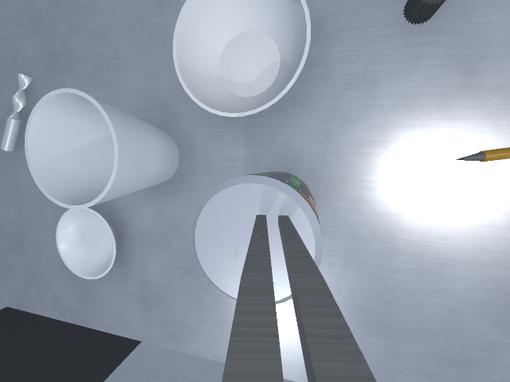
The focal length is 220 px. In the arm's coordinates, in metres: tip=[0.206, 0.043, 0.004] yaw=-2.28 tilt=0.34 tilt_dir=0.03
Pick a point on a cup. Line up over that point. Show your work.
Cup: pixel (87, 152)
Going straight down, the gripper lands at: (272, 217)
Gap right in the picture ≈ -0.188 m
Gap up in the picture ≈ 0.035 m
Picture right, in the arm's axes = (cos(yaw), sin(yaw)) = (cos(-2.28), sin(-2.28)) = (-0.651, -0.759)
Picture up, in the arm's axes = (-sin(yaw), cos(yaw)) = (0.759, -0.651)
Move = gap right × picture right + gap up × picture up = -0.188 × (-0.651, -0.759) + 0.035 × (0.759, -0.651) = (0.149, 0.120) m
Target = tip + move = (0.206, 0.043) + (0.149, 0.120) = (0.355, 0.163) m
Distance to move = √(0.149² + 0.120²) = 0.191 m
Lined up to begin with (within 0.02 m)? 0.191 ≥ 0.02, so no
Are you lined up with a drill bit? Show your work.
Drill bit: pixel (16, 116)
Going straight down, the gripper lands at: (272, 217)
Gap right in the picture ≈ -0.355 m
Gap up in the picture ≈ 0.082 m
Picture right, in the arm's axes = (cos(yaw), sin(yaw)) = (cos(-2.28), sin(-2.28)) = (-0.651, -0.759)
Picture up, in the arm's axes = (-sin(yaw), cos(yaw)) = (0.759, -0.651)
Move = gap right × picture right + gap up × picture up = -0.355 × (-0.651, -0.759) + 0.082 × (0.759, -0.651) = (0.293, 0.216) m
Target = tip + move = (0.206, 0.043) + (0.293, 0.216) = (0.499, 0.259) m
Distance to move = √(0.293² + 0.216²) = 0.364 m
Lined up (within 0.02 m)? 0.364 ≥ 0.02, so no
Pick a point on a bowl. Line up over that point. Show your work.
Bowl: pixel (240, 52)
Going straight down, the gripper lands at: (272, 217)
Gap right in the picture ≈ -0.053 m
Gap up in the picture ≈ 0.135 m
Picture right, in the arm's axes = (cos(yaw), sin(yaw)) = (cos(-2.28), sin(-2.28)) = (-0.651, -0.759)
Picture up, in the arm's axes = (-sin(yaw), cos(yaw)) = (0.759, -0.651)
Move = gap right × picture right + gap up × picture up = -0.053 × (-0.651, -0.759) + 0.135 × (0.759, -0.651) = (0.137, -0.048) m
Target = tip + move = (0.206, 0.043) + (0.137, -0.048) = (0.343, -0.005) m
Distance to move = √(0.137² + (-0.048)²) = 0.145 m
Lined up to begin with (within 0.02 m)? 0.145 ≥ 0.02, so no
